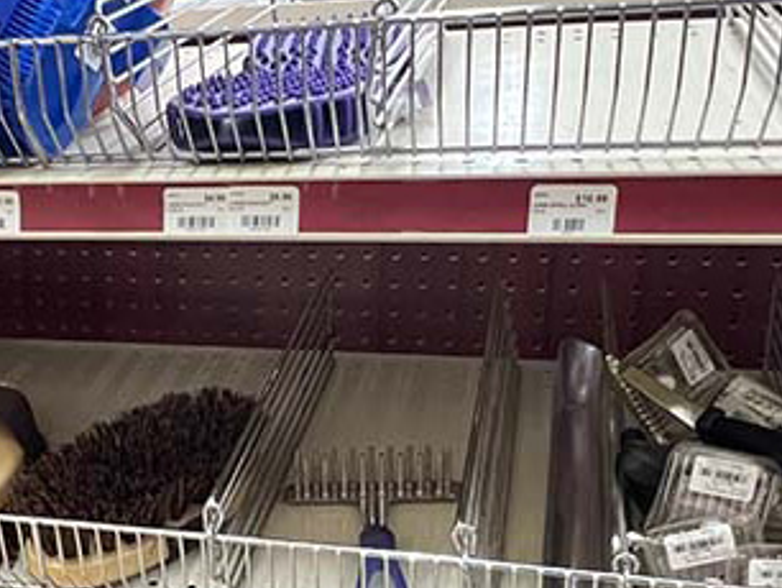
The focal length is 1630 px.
> distance from camera to the clear plastic packaging at (714, 489)?
About 92.5 cm
